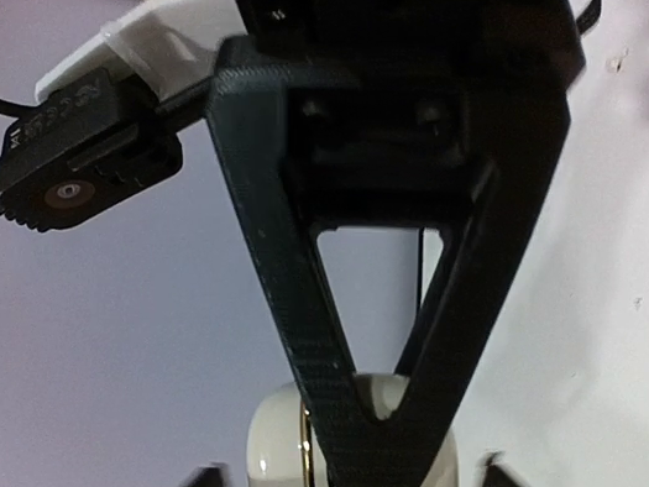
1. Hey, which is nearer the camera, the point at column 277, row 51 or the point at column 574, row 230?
the point at column 277, row 51
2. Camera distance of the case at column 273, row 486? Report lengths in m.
approximately 0.078 metres
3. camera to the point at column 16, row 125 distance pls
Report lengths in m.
approximately 0.095 metres
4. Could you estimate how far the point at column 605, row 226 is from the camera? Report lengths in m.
approximately 0.345 metres
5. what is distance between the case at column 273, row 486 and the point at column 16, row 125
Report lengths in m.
approximately 0.115 metres
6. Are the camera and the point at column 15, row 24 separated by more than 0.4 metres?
yes
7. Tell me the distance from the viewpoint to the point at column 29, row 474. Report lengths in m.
approximately 0.360 metres
